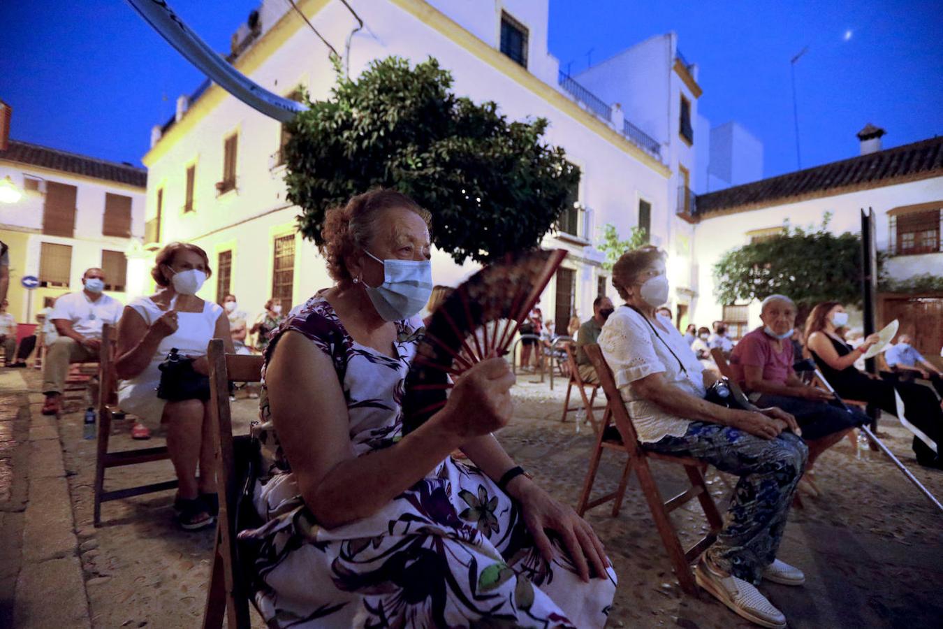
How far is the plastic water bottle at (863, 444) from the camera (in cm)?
421.1
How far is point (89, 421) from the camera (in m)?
3.510
